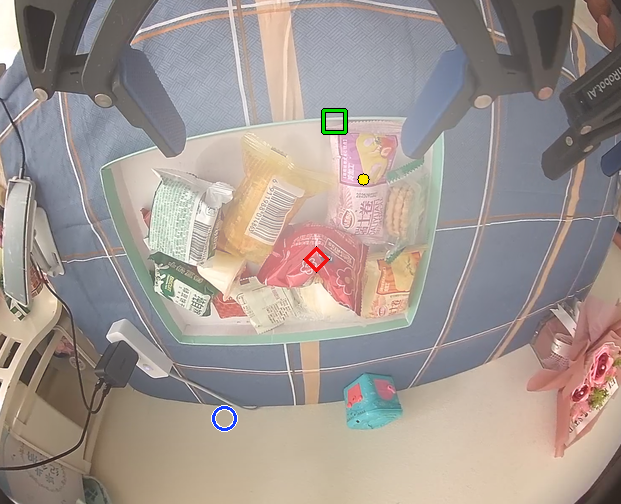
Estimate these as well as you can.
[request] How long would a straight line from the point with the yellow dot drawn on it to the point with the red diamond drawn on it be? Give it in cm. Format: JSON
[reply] {"answer_cm": 6.6}
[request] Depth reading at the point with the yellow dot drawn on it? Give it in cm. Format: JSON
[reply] {"answer_cm": 17.8}
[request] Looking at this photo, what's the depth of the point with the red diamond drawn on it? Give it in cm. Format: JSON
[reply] {"answer_cm": 17.9}
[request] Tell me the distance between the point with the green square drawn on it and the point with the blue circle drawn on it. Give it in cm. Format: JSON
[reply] {"answer_cm": 55.1}
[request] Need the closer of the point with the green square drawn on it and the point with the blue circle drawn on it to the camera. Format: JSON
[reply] {"answer": "point with the green square drawn on it"}
